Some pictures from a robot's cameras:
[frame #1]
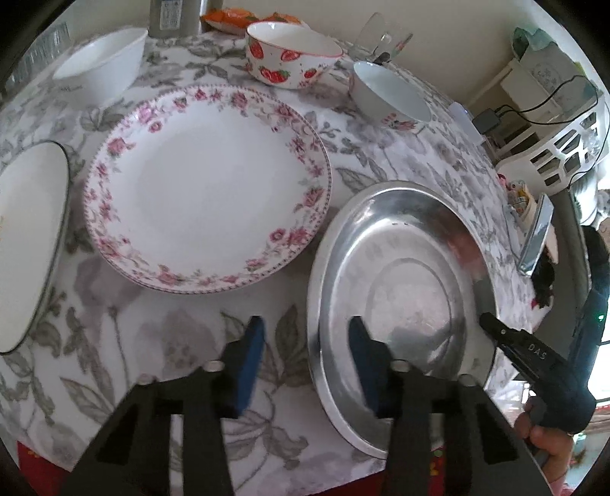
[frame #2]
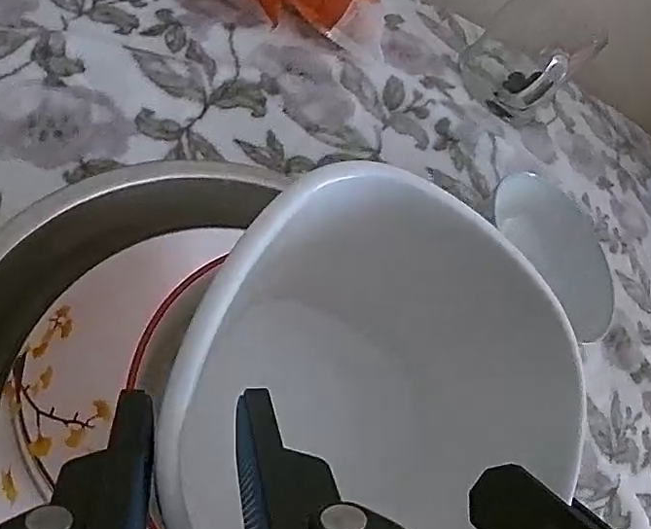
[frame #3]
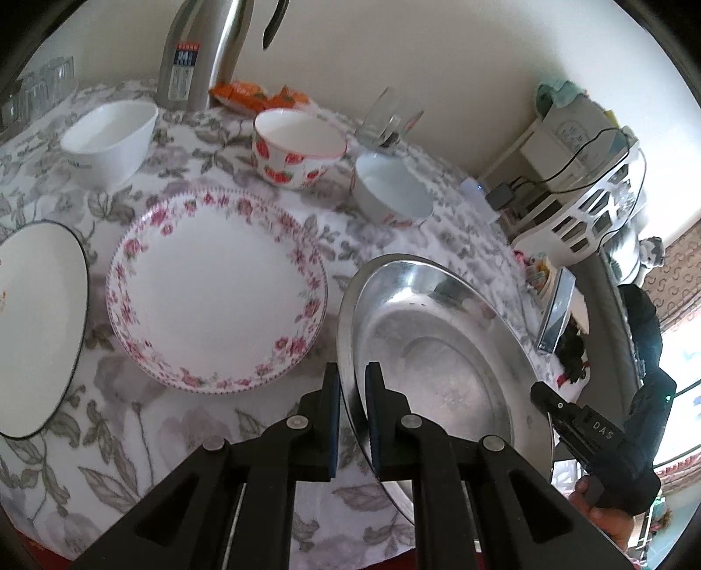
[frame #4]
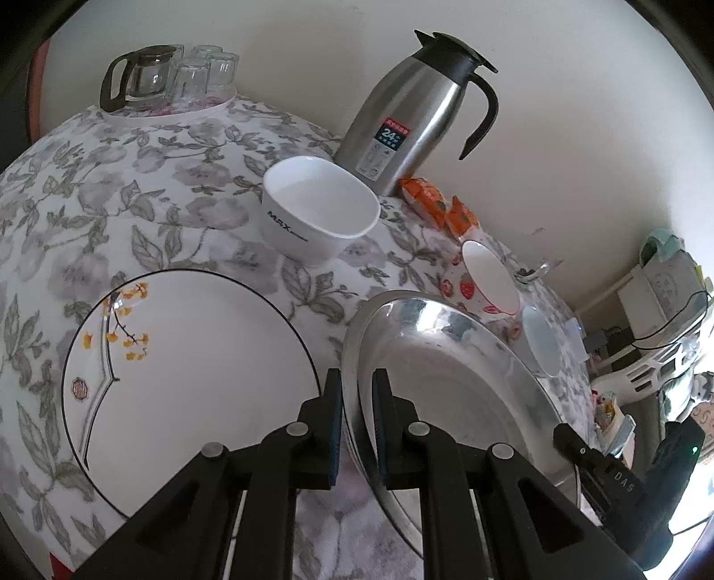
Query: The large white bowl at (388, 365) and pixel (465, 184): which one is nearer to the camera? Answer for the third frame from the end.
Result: The large white bowl at (388, 365)
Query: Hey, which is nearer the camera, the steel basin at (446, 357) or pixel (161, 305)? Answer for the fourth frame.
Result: Pixel (161, 305)
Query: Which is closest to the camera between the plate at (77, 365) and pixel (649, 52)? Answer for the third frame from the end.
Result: The plate at (77, 365)
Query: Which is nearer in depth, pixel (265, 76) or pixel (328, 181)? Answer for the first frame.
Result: Pixel (328, 181)
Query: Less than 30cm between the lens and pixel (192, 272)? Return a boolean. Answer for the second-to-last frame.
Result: True
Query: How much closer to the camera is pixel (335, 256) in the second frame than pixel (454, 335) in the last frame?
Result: 5.8cm
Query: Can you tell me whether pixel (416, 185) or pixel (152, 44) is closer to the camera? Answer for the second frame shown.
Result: Pixel (416, 185)
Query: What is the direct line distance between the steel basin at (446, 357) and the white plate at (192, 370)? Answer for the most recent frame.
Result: 19.3cm
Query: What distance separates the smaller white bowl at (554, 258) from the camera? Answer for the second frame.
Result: 38.6cm
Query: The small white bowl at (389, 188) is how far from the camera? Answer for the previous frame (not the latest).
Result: 34.2cm
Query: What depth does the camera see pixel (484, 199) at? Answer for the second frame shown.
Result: 41.9cm
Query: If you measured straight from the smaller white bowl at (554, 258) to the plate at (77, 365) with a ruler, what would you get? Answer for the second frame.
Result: 31.3cm
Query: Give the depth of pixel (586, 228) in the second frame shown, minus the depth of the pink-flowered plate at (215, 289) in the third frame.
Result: 18.6cm
